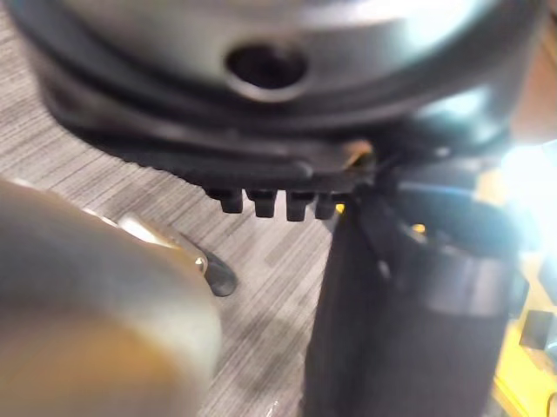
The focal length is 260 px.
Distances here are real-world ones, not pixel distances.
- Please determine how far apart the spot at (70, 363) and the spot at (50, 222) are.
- 0.063 m.
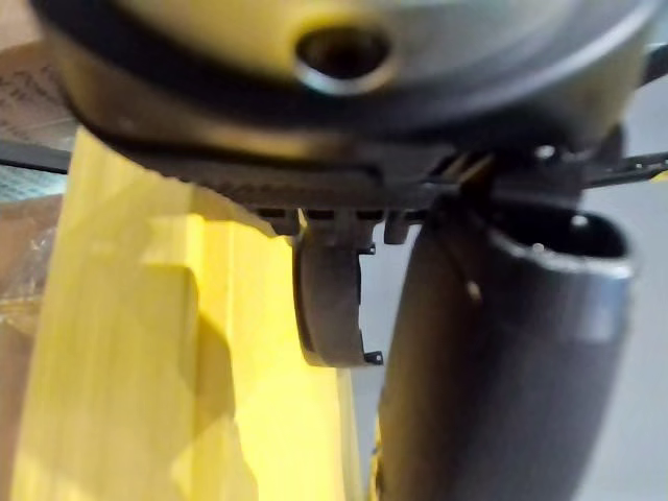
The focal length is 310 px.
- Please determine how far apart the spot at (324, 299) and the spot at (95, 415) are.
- 0.103 m.
